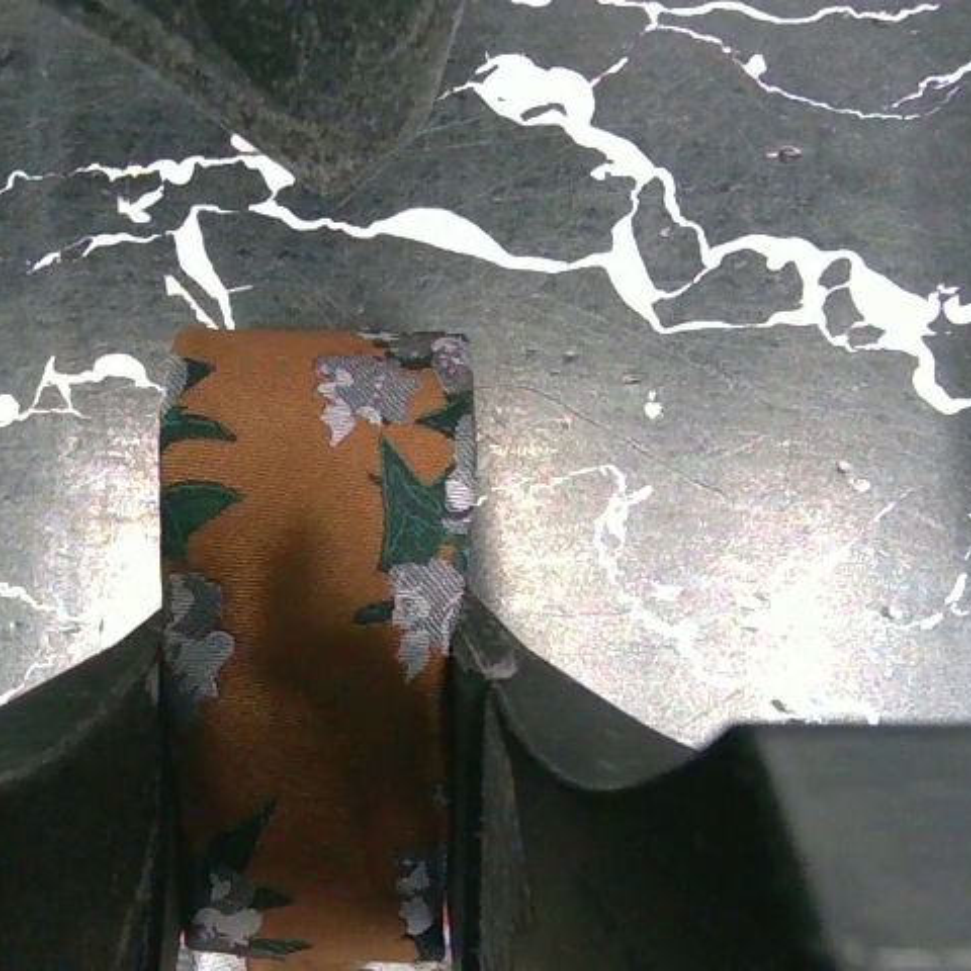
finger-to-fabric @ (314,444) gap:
0.04 m
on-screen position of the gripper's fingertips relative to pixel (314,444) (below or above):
below
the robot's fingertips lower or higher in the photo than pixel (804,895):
higher
